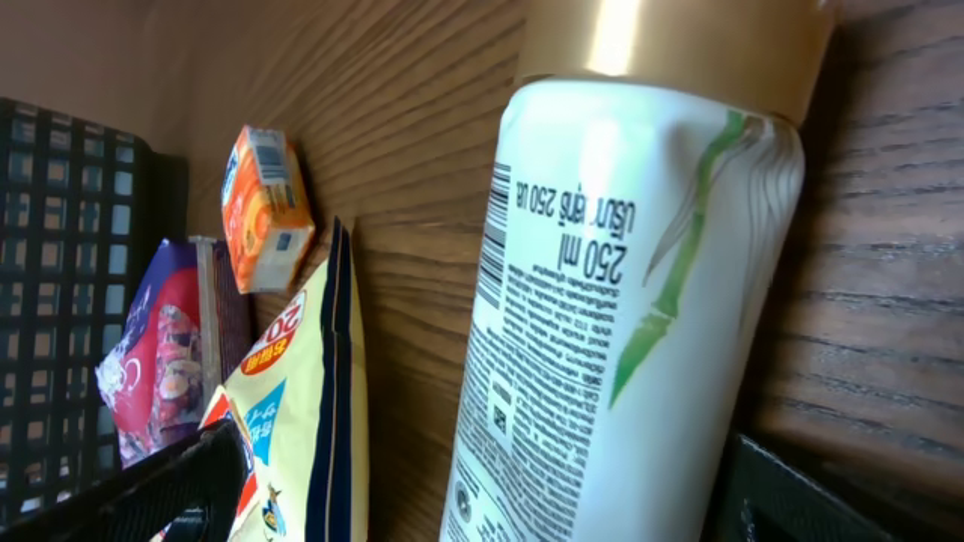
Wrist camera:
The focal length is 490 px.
- Which direction in the image should the small orange packet near (268, 226) move to be in line with the gripper? Say right or left.
- right
- Tell me: left or right, which way does the pantene tube near (648, 173) have to move in this photo to be in line with the gripper?
- left
- Looking at the small orange packet near (268, 226), would the pantene tube near (648, 173) have to come closer to the camera or go farther from it to end up there?
- farther
- What's the vertical direction in the image for the gripper to approach the pantene tube near (648, 173)?
- up
